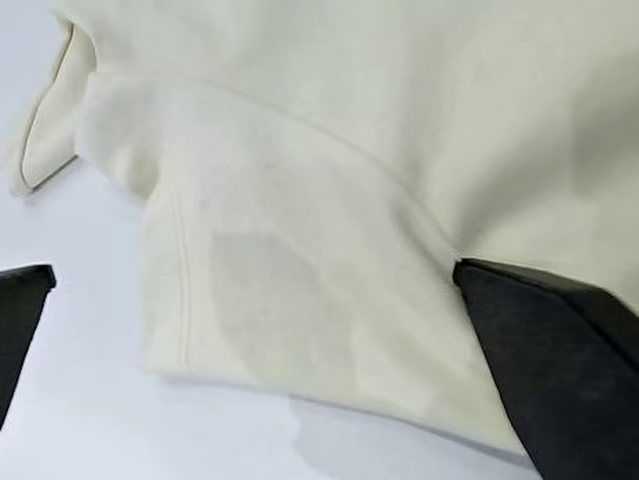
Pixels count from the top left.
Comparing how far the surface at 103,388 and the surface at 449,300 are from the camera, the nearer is the surface at 449,300.
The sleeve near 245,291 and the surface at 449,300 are 6.1 centimetres apart.
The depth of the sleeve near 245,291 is 12.8 centimetres.
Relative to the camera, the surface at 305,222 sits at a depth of 12.2 centimetres.
